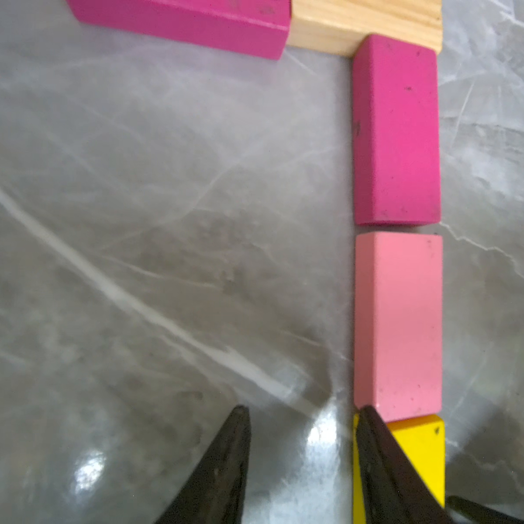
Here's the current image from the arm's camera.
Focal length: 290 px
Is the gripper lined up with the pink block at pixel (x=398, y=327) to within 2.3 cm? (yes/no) no
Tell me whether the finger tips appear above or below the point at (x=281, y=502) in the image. above
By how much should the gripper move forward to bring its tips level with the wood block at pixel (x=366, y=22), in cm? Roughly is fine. 6
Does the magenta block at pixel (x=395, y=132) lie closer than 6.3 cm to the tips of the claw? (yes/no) no
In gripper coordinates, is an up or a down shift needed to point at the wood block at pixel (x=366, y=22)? up
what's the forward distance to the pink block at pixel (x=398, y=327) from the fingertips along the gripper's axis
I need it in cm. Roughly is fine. 2
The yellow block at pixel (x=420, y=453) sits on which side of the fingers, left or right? right
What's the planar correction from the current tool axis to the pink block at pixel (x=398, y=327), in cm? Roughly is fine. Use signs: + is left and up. [-3, 2]
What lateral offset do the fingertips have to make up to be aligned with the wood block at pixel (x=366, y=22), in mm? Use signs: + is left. -22
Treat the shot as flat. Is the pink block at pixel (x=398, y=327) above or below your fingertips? above
